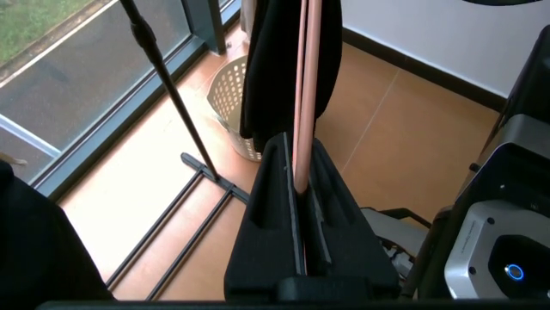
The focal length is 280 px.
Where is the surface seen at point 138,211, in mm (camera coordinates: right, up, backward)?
(-556, -229, -1156)

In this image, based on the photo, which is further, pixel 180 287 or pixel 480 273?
pixel 180 287

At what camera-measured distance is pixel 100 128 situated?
1259mm

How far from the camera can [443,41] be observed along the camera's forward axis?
4.194ft

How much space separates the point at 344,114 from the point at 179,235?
3.035 feet

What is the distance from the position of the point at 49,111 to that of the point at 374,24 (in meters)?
1.503

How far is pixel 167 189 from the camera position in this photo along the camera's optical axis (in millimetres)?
1194

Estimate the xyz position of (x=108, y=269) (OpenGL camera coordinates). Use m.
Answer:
(-0.630, -0.434, -1.065)

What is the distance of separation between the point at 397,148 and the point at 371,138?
0.407 ft

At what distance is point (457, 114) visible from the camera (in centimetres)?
136.5

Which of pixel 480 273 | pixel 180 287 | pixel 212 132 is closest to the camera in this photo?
pixel 480 273

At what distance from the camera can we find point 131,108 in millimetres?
1298

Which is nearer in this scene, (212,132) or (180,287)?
(180,287)

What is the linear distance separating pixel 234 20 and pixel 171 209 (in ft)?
3.574

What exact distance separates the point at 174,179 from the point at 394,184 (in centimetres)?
95.9

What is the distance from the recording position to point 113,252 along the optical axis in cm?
109.0

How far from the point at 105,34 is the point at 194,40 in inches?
18.50

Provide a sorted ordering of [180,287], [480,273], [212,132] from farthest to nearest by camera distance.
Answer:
[212,132]
[180,287]
[480,273]

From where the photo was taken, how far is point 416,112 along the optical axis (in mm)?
1370

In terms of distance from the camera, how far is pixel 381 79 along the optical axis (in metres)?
1.451

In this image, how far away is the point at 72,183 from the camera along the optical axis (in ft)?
3.949

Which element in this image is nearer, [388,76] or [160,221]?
[160,221]

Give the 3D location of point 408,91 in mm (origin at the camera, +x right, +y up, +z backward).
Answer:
(697, 330, -1422)
